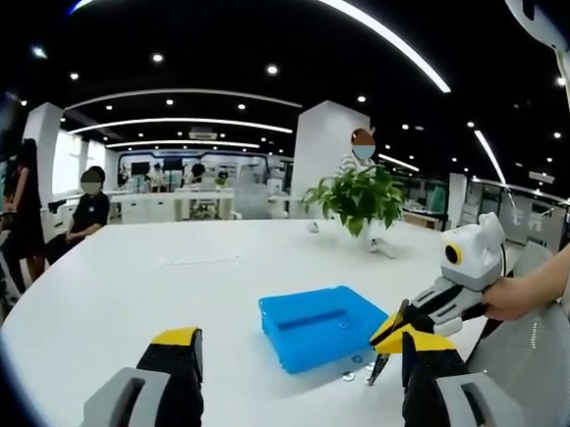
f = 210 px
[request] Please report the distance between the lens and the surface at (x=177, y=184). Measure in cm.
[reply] about 474.0 centimeters
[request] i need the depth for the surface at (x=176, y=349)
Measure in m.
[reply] about 0.071 meters
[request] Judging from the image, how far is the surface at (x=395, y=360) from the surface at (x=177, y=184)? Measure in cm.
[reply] about 546.4 centimeters
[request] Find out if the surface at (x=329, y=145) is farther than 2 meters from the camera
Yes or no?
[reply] yes
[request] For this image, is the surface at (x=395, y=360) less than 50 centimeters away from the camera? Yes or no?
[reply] yes
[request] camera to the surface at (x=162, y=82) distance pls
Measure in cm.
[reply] about 259.6 centimeters
